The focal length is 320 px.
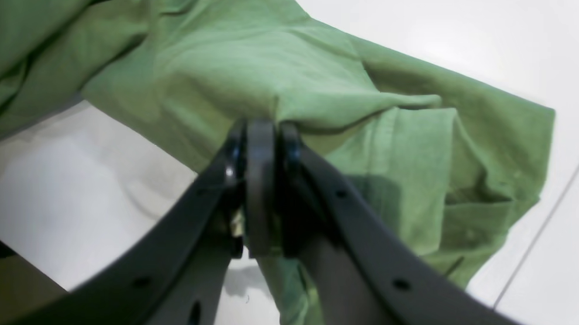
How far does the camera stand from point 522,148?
18.6cm

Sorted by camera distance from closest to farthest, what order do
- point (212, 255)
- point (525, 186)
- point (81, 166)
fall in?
point (212, 255), point (525, 186), point (81, 166)

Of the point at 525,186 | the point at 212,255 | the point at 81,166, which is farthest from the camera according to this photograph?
the point at 81,166

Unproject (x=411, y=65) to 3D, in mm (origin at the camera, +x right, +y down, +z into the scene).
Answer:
(72, -57, 196)

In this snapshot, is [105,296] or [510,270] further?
[510,270]

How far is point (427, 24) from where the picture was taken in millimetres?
210

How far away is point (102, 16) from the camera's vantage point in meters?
0.230

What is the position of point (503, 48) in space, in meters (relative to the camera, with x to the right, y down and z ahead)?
(0.127, -0.068, 0.200)

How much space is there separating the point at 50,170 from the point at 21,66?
0.355ft

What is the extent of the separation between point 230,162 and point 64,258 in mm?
321

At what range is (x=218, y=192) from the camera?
0.082 metres

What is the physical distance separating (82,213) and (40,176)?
2.71 inches

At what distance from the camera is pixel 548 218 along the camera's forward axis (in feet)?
0.649

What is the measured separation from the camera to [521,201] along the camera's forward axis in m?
0.192

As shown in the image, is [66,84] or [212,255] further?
[66,84]

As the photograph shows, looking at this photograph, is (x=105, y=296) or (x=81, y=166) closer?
(x=105, y=296)

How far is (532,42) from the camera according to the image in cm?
19.5

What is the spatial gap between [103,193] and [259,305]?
0.587ft

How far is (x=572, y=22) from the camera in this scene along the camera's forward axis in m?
0.190

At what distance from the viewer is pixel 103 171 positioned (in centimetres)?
29.3

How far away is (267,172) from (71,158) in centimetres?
29.9

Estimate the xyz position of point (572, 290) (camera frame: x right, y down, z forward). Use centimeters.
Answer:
(16.7, 7.6, 19.7)

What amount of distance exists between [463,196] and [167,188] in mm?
223
